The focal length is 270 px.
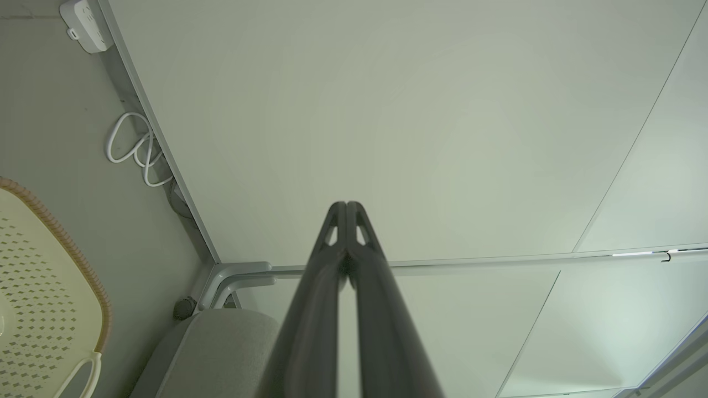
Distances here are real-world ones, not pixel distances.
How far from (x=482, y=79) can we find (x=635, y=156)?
0.496 metres

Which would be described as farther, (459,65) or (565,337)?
(565,337)

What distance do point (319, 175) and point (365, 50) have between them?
313mm

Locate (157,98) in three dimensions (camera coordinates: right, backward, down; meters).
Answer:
(-0.433, -0.587, -0.205)

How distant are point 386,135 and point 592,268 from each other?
86.5 cm

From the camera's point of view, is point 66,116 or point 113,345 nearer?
point 66,116

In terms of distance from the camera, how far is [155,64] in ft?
1.802

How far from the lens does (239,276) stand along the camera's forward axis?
946 millimetres

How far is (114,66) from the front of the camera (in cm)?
59.0

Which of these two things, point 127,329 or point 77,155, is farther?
point 127,329

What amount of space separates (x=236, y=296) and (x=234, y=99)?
29.31 inches

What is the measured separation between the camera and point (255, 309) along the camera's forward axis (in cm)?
104.8

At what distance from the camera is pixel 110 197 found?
574 mm

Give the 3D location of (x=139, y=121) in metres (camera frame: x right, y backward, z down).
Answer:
(-0.533, -0.660, -0.175)

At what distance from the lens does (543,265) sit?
887mm

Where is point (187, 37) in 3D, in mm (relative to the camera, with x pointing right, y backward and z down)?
(-328, -523, -305)

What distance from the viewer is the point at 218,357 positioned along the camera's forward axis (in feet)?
1.887

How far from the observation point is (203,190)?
0.727m

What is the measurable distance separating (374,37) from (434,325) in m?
1.045

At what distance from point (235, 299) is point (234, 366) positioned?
0.495 metres

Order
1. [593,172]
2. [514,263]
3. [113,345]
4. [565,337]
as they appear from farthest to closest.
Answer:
[565,337] > [514,263] > [593,172] > [113,345]

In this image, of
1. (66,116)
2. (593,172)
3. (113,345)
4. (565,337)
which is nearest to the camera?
(66,116)

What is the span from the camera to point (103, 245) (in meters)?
0.552
